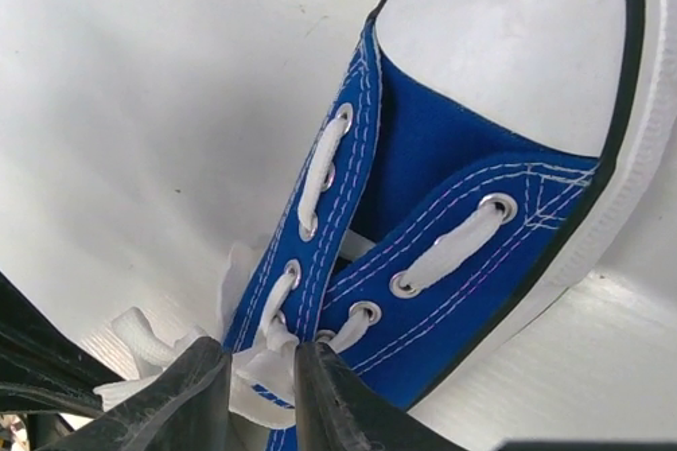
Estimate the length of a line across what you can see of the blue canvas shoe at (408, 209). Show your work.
Physical span ≈ 8.4 cm
Opposite edges: (306, 161), (567, 286)
Span in the image = √((567 − 306)² + (286 − 161)²) = 289 px
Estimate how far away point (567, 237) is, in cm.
15.4
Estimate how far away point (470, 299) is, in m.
0.171
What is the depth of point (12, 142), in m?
0.398
